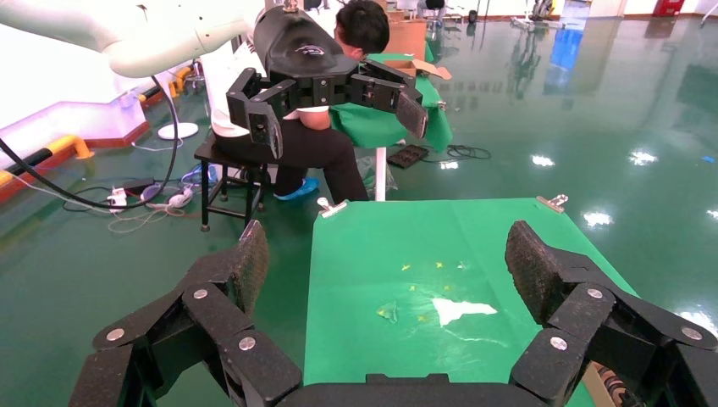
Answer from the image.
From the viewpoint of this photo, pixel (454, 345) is 0.6 m away.
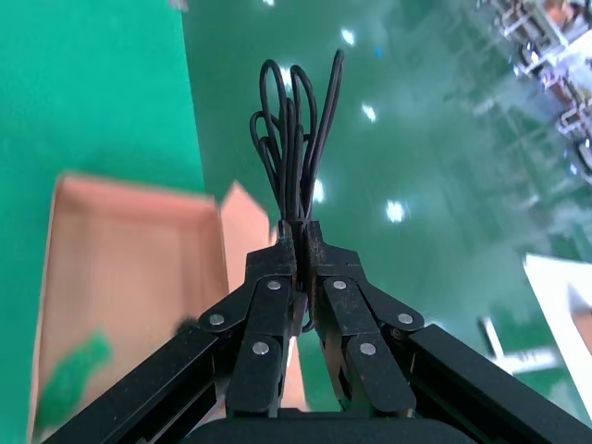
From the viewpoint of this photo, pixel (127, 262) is 0.4 m away.
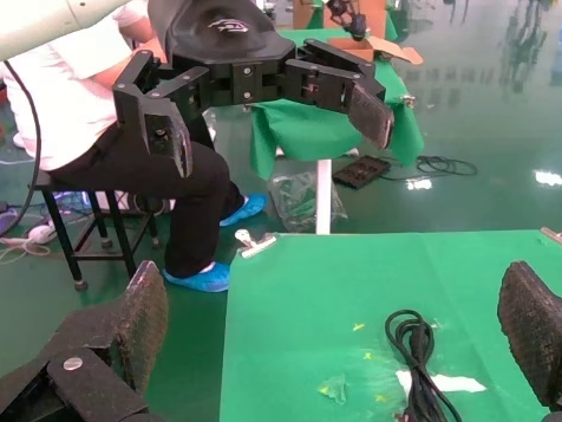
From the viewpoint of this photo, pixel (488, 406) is 0.6 m away.
